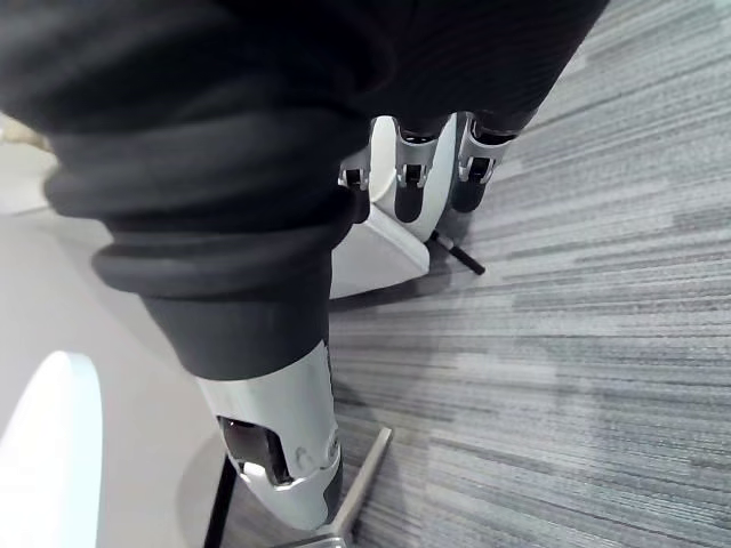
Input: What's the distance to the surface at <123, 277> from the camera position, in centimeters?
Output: 4.9
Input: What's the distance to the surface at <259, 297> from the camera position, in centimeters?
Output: 5.4
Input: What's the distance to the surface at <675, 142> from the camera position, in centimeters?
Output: 54.8
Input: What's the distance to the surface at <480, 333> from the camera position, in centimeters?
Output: 67.9
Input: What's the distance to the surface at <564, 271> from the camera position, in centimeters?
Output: 60.8
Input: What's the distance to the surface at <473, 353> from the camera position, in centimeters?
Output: 67.7
